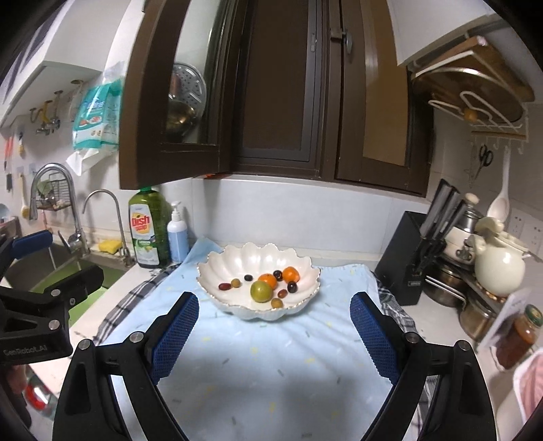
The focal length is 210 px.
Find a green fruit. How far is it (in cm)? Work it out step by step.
Pixel: (261, 291)
Edges: (250, 291), (272, 291)
Span in the image = 272 - 250 = 22 px
Real span ~ 4.8 cm
Distance = focal length * real span / span in the image = 210 * 4.8 / 22 = 45.8 cm
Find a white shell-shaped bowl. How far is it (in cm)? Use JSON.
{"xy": [251, 259], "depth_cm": 58.5}
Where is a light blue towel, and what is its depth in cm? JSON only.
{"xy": [297, 377], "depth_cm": 28.0}
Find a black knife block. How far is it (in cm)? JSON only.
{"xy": [396, 273], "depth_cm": 46.9}
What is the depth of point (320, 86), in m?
0.56
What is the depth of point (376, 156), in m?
0.57
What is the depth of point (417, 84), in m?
0.34
